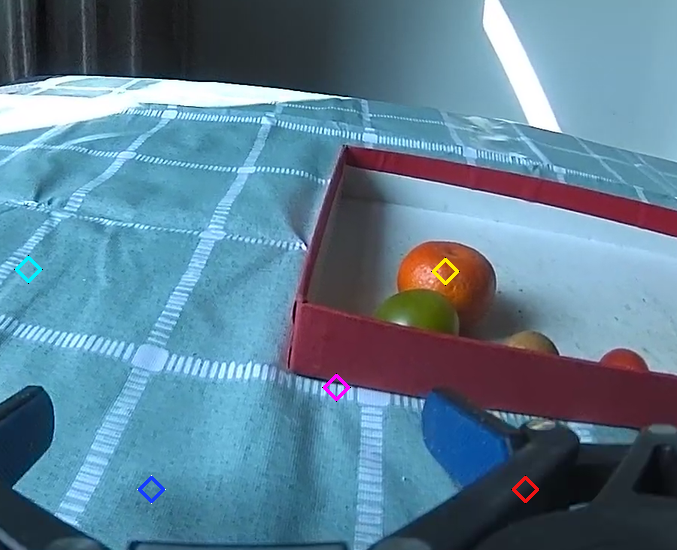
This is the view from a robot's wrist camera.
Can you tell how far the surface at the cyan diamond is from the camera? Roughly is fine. Approx. 25 cm.
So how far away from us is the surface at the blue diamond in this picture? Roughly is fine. Approx. 16 cm.
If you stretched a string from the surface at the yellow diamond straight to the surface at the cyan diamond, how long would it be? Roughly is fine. Approx. 20 cm.
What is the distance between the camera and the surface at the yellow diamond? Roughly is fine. Approx. 24 cm.
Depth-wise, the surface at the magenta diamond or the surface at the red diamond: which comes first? The surface at the red diamond.
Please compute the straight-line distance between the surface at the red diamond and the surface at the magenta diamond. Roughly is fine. Approx. 14 cm.
